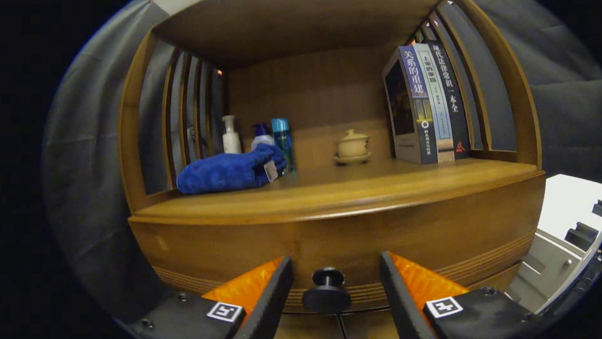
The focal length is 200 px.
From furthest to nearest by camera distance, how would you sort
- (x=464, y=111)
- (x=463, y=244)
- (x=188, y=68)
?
1. (x=188, y=68)
2. (x=464, y=111)
3. (x=463, y=244)

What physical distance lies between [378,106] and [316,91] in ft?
0.625

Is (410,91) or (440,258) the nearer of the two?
(440,258)

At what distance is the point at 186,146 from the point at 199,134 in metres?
0.067

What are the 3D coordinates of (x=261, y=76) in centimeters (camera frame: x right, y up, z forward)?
(-14.1, 34.1, 57.9)

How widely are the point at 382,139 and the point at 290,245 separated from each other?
0.484m

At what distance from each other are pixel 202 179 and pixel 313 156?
1.115 feet

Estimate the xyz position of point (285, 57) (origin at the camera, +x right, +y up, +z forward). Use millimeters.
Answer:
(-69, 415, 557)

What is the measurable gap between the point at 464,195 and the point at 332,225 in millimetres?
126

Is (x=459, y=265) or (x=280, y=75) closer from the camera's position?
(x=459, y=265)

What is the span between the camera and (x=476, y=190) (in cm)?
13.2

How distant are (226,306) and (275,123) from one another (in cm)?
51.6

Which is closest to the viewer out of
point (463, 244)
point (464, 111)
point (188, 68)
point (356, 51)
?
point (463, 244)

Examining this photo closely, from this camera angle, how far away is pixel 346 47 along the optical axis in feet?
1.687

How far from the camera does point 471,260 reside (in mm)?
135

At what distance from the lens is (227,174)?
0.322 m

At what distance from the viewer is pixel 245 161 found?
325 millimetres

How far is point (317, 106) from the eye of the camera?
1.852 feet

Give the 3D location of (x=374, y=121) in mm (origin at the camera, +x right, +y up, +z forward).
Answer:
(208, 163, 539)

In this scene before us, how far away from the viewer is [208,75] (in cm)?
48.5

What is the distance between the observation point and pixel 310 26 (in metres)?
0.391

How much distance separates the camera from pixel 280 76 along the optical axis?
569 millimetres

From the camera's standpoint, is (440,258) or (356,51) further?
(356,51)
